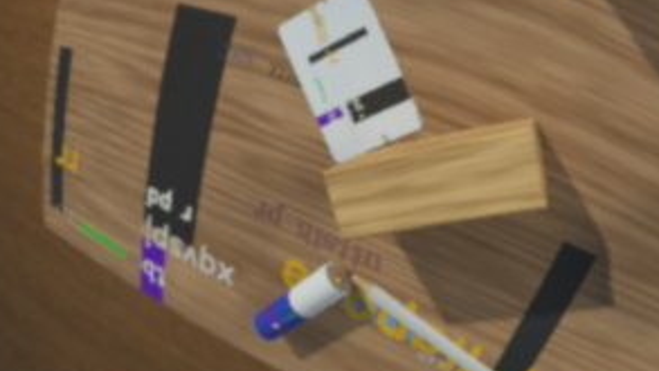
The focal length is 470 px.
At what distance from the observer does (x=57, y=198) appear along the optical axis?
39.1 cm

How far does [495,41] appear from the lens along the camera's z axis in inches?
8.44

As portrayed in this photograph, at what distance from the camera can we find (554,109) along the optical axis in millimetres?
209

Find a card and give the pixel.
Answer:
(349,75)

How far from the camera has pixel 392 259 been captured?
10.40 inches

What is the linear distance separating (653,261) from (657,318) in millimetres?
34

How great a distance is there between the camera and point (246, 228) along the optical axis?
303 mm

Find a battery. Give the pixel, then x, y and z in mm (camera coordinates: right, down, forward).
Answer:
[302,302], at (-17, 68, 272)

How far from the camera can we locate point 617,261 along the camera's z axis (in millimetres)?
209

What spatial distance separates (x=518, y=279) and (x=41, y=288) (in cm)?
228.1

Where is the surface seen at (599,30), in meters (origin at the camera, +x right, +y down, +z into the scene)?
(0.122, -0.079, 0.191)

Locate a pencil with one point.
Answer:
(435,338)

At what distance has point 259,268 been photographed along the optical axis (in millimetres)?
306

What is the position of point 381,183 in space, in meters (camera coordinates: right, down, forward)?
(0.022, -0.001, 0.201)

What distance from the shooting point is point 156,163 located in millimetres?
324

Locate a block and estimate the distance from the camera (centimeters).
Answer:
(439,181), 18.9 centimeters

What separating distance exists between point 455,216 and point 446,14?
104mm
